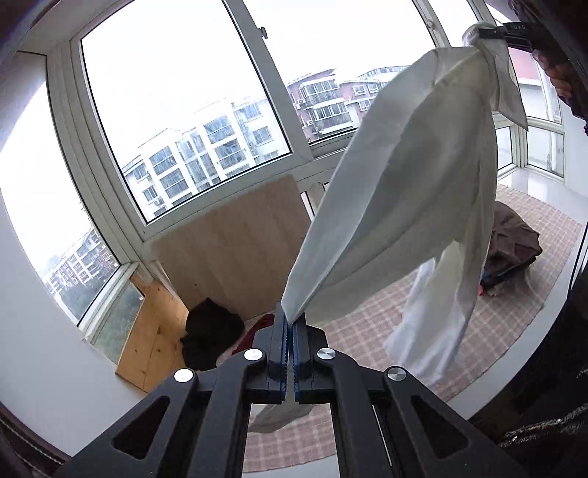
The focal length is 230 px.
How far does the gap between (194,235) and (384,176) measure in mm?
724

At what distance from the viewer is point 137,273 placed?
2.284 ft

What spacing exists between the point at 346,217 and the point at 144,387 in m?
0.682

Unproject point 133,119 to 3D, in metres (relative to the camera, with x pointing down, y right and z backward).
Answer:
(-0.450, -0.554, -0.550)

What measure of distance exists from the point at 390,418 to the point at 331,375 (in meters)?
0.026

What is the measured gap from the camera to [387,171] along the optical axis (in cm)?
8.8

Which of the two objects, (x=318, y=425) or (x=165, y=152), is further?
(x=165, y=152)

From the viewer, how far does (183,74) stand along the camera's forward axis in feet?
1.726

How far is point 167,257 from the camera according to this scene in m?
0.722

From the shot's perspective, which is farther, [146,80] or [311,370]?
[146,80]

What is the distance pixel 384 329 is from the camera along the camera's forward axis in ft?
1.786

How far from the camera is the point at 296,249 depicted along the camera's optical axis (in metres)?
0.759

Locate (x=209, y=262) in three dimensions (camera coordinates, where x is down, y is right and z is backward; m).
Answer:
(0.052, -0.280, -0.742)

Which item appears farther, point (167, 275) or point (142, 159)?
point (167, 275)

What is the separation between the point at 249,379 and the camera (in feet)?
0.221

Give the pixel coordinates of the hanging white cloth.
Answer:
[404, 191]

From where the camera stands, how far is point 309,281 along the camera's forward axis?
10.0 cm

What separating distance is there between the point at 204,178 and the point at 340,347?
68.3cm
